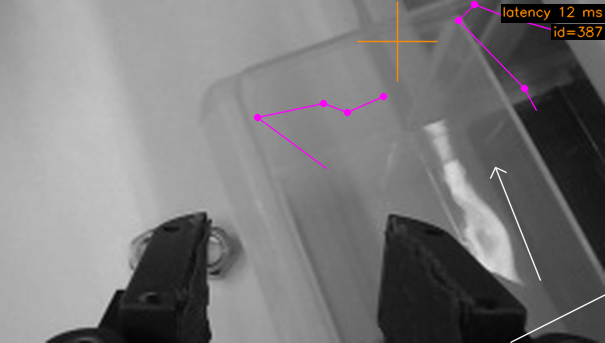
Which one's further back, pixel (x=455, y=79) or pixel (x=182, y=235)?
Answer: Pixel (x=455, y=79)
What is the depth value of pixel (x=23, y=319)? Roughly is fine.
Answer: 23 cm
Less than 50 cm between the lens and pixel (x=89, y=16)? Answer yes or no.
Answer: Yes
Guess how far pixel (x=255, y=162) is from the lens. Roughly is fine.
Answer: 15 cm
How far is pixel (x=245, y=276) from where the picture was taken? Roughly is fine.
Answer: 24 cm
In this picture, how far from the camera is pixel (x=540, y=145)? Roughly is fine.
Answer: 25 cm
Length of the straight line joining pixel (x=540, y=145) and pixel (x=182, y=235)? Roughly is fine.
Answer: 20 cm
